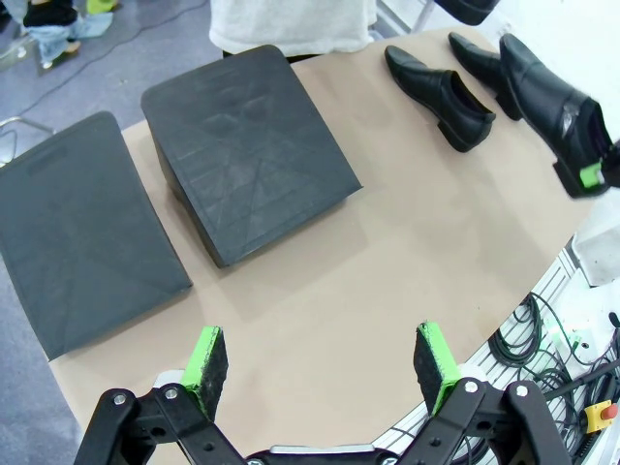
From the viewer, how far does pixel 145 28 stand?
5.128 ft

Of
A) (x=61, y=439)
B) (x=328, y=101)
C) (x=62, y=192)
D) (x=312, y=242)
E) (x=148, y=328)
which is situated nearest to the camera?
(x=62, y=192)

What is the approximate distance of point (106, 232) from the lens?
360 mm

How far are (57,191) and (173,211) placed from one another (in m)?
0.172

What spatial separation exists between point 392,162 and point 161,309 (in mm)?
429

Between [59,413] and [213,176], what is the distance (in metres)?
1.287

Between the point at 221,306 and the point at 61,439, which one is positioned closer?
the point at 221,306

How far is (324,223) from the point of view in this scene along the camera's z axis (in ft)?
1.681

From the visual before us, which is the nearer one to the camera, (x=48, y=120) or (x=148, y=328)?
(x=148, y=328)

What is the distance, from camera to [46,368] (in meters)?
1.030

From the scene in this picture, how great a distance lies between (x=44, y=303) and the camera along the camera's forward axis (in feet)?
1.067

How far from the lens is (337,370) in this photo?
0.448m

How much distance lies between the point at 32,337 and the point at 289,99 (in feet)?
4.527

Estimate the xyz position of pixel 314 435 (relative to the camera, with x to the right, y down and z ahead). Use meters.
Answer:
(0.006, 0.264, 0.412)

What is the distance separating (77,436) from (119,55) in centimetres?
179.7

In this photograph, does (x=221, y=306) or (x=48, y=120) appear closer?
(x=221, y=306)

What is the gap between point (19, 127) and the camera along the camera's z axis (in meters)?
1.243

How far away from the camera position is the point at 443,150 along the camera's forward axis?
0.607m

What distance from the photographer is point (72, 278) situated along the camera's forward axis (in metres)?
0.341

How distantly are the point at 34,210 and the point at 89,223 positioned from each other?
81mm

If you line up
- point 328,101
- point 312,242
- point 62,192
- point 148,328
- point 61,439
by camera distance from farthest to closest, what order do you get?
point 61,439
point 328,101
point 312,242
point 148,328
point 62,192

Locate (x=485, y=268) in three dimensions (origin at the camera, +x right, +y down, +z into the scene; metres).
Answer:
(0.300, 0.055, 0.544)

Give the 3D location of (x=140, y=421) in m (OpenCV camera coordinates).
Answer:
(-0.050, 0.055, 0.085)
